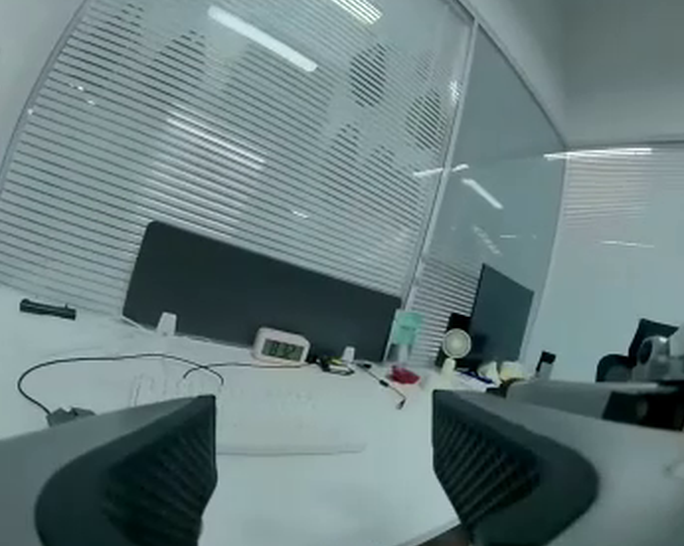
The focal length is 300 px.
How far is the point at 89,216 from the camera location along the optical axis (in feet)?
1.777

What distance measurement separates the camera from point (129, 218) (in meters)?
0.592

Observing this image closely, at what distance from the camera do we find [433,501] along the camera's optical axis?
0.366 metres

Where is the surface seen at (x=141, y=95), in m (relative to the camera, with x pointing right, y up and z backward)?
(-0.474, 0.412, -0.552)

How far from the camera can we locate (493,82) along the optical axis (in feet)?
4.077

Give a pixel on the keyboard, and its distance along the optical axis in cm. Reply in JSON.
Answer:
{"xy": [281, 430], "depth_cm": 44.1}

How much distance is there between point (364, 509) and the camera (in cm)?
32.2

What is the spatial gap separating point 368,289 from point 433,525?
0.671 m

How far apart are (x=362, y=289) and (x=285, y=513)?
679 mm

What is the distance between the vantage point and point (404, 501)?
1.163ft

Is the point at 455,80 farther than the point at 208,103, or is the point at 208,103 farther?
the point at 455,80

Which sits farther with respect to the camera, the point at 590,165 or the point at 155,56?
the point at 590,165

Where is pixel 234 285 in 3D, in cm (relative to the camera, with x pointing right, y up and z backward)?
(-26.2, -3.3, -70.3)

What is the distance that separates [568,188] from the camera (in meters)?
1.780

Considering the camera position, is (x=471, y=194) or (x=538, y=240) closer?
(x=471, y=194)

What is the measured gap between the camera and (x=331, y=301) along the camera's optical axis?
85.8cm

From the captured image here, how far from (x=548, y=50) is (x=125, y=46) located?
2542 millimetres

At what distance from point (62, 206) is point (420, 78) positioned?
3.997 ft
